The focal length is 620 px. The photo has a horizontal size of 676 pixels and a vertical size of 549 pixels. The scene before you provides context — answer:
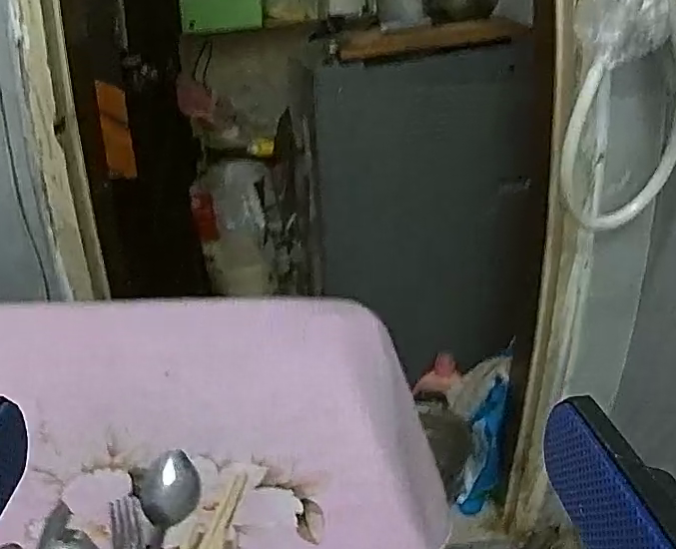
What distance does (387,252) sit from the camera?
123.4 centimetres

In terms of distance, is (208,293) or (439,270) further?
(208,293)

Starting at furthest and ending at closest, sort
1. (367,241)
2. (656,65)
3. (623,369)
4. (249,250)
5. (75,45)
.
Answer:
(249,250) → (367,241) → (623,369) → (75,45) → (656,65)

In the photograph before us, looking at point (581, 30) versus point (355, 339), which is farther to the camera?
point (581, 30)

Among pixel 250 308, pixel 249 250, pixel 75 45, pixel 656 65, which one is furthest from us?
pixel 249 250

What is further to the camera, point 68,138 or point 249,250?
point 249,250

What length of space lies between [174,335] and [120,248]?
1.586 ft

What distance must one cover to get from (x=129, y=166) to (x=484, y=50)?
954 millimetres

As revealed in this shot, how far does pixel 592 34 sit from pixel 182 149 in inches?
50.07

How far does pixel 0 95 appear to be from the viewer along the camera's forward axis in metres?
0.689

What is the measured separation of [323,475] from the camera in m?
0.377

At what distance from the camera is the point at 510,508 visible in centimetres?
112.7

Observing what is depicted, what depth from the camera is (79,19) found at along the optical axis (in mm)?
764

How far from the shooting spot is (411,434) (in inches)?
17.39

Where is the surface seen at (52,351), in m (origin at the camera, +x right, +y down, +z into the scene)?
(-0.243, 0.070, 0.484)

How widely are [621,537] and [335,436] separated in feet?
1.111

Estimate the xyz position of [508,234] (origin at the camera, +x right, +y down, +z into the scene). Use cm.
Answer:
(36.0, -8.1, 125.8)

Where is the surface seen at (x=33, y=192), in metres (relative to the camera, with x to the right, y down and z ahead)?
(-0.412, -0.108, 0.755)

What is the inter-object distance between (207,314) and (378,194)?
27.42 inches

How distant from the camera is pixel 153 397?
1.483ft

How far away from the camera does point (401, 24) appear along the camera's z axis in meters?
1.225

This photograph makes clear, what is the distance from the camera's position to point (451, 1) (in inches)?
45.70
